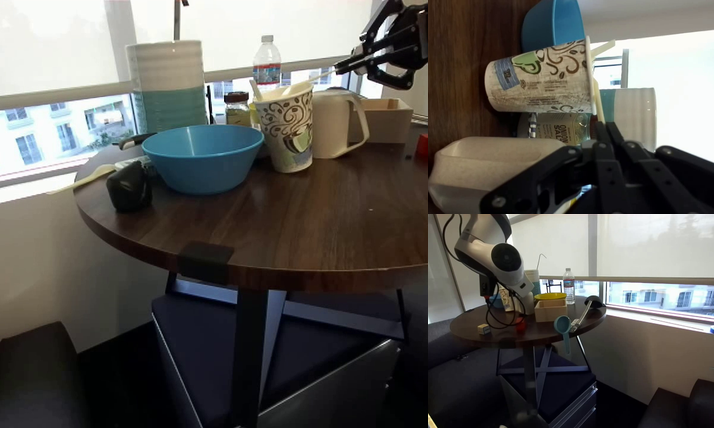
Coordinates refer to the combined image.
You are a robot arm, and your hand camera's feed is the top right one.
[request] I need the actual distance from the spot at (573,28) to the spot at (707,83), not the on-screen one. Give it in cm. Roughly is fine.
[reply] ~111 centimetres
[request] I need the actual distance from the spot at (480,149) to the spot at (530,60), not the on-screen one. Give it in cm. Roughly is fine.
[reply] ~9 centimetres
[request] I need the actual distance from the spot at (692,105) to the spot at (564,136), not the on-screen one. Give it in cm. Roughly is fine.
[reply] ~110 centimetres
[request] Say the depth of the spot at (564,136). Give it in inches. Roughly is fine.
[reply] ~13 inches
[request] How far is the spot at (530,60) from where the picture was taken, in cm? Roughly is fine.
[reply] ~21 centimetres
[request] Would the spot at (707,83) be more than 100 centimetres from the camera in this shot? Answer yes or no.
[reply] Yes
